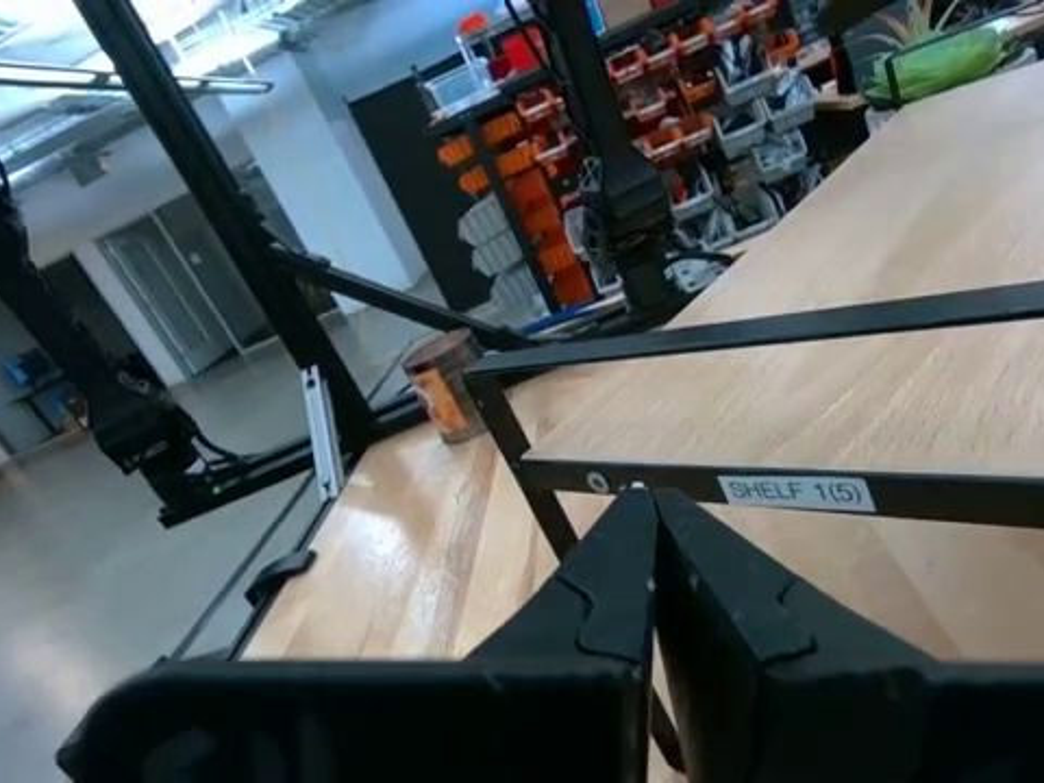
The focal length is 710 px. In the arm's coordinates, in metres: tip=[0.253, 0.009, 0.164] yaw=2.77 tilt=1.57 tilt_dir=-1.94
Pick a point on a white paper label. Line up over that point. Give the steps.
White paper label: at (827, 492)
Spot straight below the gripper: (719, 669)
Gap right in the image ≈ 0.033 m
Gap up in the image ≈ 0.043 m
Image right, in the arm's axes = (cos(yaw), sin(yaw)) = (cos(2.77), sin(2.77)) = (-0.932, 0.363)
Image up, in the arm's axes = (-sin(yaw), cos(yaw)) = (-0.363, -0.932)
Move = gap right * image right + gap up * image up = 0.033 * (-0.932, 0.363) + 0.043 * (-0.363, -0.932) = (-0.046, -0.028) m
Target = tip + move = (0.253, 0.009) + (-0.046, -0.028) = (0.207, -0.019) m
Length of the move = sqrt((-0.046)^2 + (-0.028)^2) = 0.054 m
Lined up before the move (within 0.02 m)? 0.054 >= 0.02, so no
